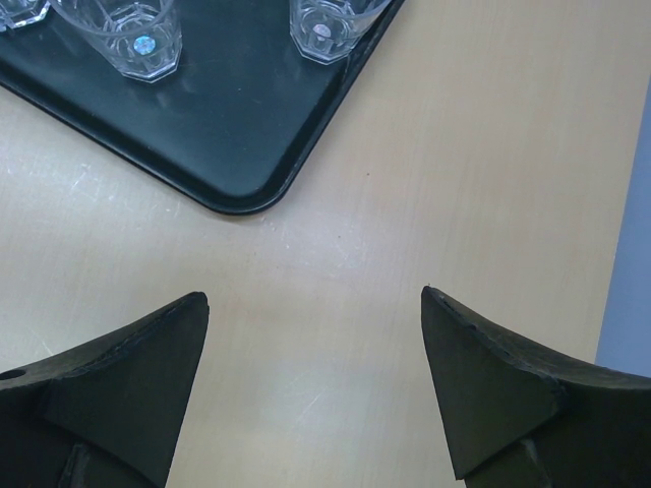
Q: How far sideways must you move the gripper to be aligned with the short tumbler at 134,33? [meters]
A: Probably 0.099 m left.
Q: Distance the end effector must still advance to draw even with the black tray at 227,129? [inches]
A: 6.3 in more.
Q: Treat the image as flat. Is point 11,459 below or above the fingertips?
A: Point 11,459 appears below the fingertips in the image.
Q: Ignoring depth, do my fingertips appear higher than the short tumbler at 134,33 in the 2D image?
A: No.
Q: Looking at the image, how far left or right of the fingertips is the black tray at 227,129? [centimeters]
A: Something like 6.3 cm left.
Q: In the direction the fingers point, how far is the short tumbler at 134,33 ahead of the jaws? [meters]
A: 0.149 m more.
